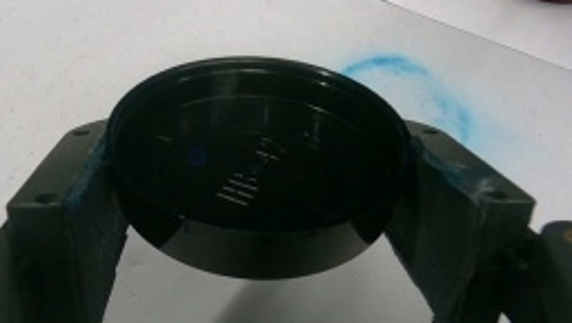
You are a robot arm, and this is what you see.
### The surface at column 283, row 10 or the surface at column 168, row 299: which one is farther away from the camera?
The surface at column 283, row 10

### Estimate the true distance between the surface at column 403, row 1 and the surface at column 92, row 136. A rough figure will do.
143 mm

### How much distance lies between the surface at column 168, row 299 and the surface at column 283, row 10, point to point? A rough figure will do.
120 mm

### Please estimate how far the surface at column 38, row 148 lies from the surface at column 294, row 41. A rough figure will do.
100 mm

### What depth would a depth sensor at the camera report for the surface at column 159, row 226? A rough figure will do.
83 mm

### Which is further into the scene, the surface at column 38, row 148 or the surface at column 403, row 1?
The surface at column 403, row 1

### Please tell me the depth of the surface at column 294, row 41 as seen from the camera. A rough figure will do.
185 mm

